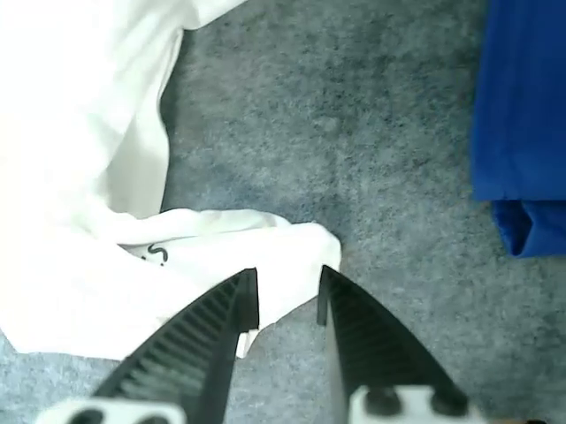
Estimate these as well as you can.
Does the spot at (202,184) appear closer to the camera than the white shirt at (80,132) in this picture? No
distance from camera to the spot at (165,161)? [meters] Approx. 0.202 m
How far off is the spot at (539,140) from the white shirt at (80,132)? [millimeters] Approx. 200 mm
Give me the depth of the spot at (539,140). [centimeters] Approx. 18.1 cm
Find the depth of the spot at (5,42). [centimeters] Approx. 17.2 cm
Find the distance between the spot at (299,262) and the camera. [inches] Approx. 7.4 in
